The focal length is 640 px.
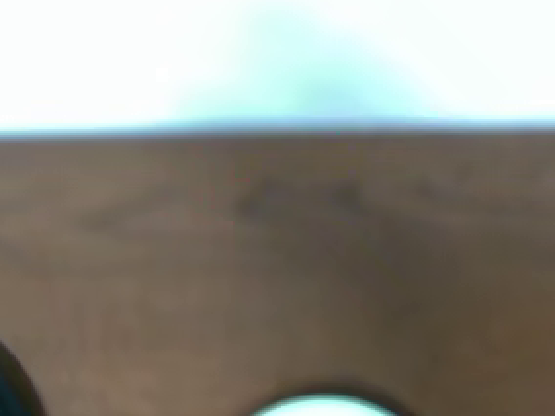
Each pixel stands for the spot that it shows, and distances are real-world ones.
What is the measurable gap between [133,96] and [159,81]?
1.26 inches

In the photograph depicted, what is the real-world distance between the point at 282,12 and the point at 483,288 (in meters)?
0.289

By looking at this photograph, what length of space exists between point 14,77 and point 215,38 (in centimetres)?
17.9

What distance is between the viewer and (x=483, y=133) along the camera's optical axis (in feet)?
2.121

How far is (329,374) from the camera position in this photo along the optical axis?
50.3 centimetres

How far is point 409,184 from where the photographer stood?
60.8 centimetres

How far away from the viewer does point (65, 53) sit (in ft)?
1.709

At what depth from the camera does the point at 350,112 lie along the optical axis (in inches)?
24.54

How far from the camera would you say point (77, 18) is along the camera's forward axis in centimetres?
49.1

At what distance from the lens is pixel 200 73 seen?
21.92 inches

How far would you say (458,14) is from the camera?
20.56 inches

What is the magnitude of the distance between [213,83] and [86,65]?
0.111 meters

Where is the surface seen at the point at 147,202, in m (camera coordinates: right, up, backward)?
(-0.119, 0.006, -0.581)

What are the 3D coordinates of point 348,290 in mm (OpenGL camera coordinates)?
(61, -70, -544)

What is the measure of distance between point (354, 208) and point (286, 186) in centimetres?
6.7

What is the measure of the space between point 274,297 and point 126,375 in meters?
0.135

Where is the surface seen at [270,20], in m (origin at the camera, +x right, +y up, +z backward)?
(-0.006, 0.152, -0.511)

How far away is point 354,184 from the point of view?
60.4cm
